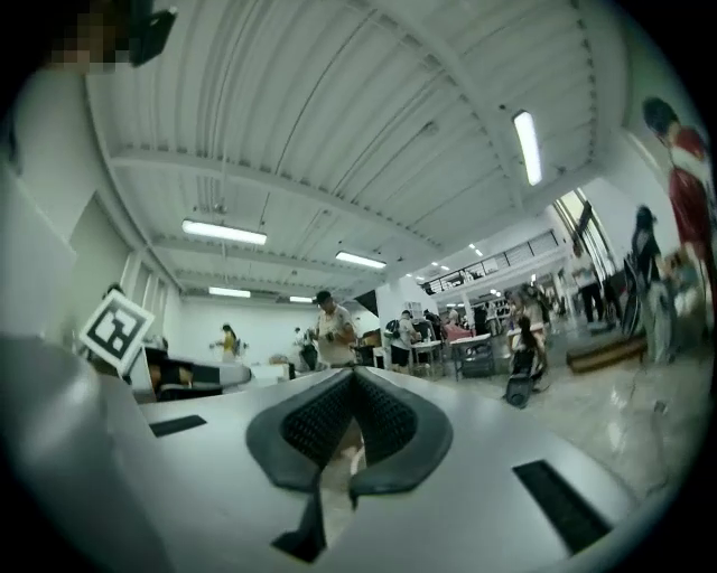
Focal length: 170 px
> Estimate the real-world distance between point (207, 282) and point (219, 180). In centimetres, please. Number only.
335.3
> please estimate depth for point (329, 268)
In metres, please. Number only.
3.952
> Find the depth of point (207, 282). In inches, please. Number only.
142.3
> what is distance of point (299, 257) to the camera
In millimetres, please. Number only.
3489
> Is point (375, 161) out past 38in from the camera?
Yes.
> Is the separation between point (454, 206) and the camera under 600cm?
Yes.
